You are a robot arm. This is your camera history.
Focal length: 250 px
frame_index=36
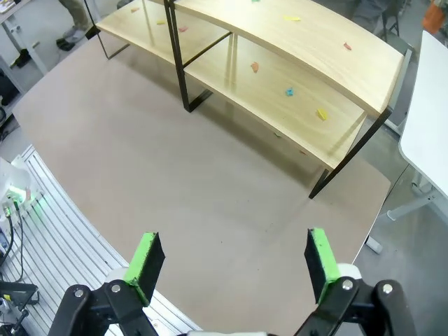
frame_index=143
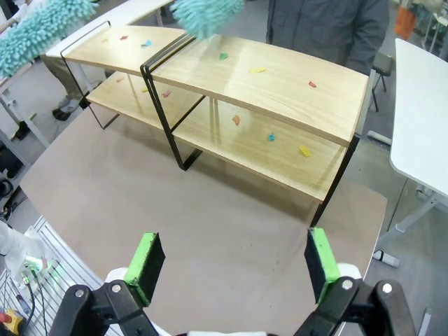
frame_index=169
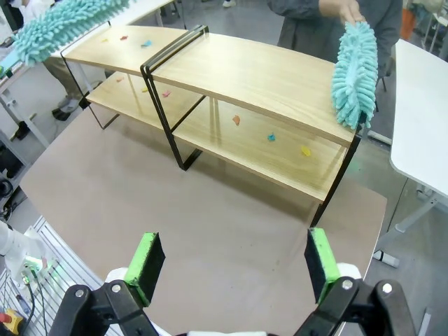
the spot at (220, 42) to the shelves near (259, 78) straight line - 17 cm
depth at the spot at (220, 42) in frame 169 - 52 cm
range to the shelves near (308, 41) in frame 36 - 34 cm
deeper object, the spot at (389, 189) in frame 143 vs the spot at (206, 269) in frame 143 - the spot at (389, 189) in frame 143
